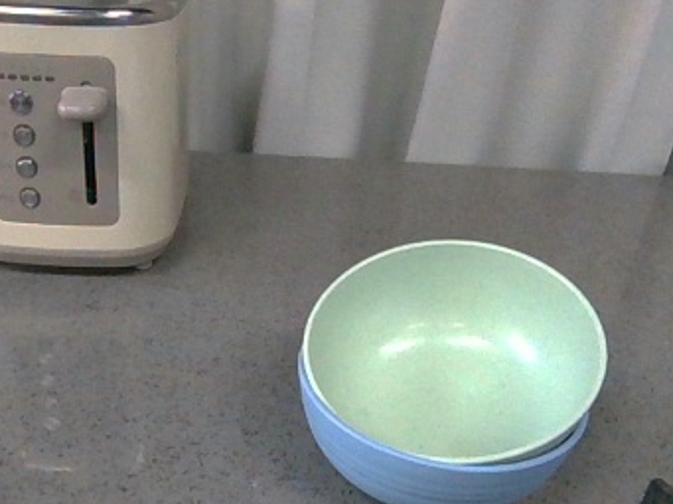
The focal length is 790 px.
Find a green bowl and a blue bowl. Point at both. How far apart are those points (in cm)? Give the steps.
Green bowl: pixel (456, 350), depth ≈ 41.6 cm
Blue bowl: pixel (413, 483), depth ≈ 33.3 cm
Offset across the image ≈ 7.0 cm
Depth offset = 41.6 - 33.3 = 8.3 cm
Straight-line distance = √(offset across the image² + depth offset²) = √(7.0² + 8.3²) = 10.9 cm
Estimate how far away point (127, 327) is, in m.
0.50
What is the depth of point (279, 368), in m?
0.47
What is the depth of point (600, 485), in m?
0.39
